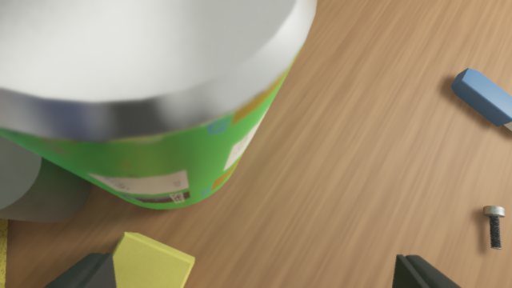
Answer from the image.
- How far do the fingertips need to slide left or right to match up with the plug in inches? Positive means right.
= 5.8
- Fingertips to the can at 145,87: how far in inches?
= 3.1
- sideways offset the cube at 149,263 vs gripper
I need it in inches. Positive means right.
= -1.5
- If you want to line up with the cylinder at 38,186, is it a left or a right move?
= left
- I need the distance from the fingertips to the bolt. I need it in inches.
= 5.9
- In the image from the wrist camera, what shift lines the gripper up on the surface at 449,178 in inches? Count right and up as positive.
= [4.6, 0.1]
